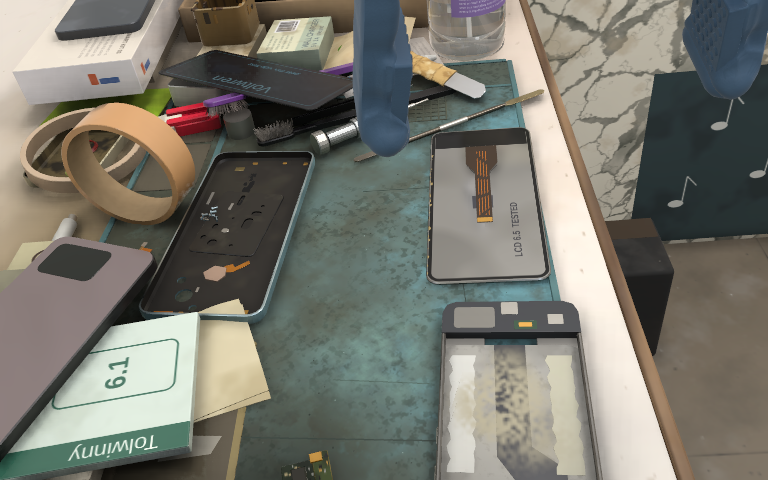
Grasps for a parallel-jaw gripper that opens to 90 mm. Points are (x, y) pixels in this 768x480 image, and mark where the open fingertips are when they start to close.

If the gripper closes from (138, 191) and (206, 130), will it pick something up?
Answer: Yes

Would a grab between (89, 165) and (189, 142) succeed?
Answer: No

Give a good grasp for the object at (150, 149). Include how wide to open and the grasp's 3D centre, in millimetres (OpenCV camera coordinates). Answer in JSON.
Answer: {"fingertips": [[148, 179], [181, 134]], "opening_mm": 50, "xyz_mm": [-141, -54, 460]}

